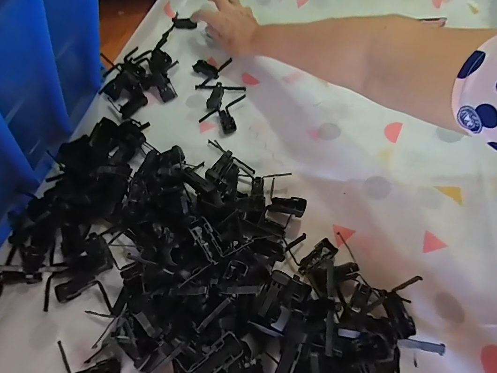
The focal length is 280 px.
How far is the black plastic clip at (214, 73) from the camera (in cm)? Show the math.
Edge pixels: (197, 73), (231, 58)
Physical size ~ 6.5 cm
Size in the image = sqrt((231 - 197)**2 + (73 - 58)**2) = 37 px
Depth = focal length * physical size / size in the image = 280 * 6.5 / 37 = 49.2 cm
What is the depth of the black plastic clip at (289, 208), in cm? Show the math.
Edge pixels: (271, 201), (305, 208)
Physical size ~ 4.3 cm
Size in the image = sqrt((305 - 271)**2 + (208 - 201)**2) = 35 px
Depth = focal length * physical size / size in the image = 280 * 4.3 / 35 = 34.4 cm
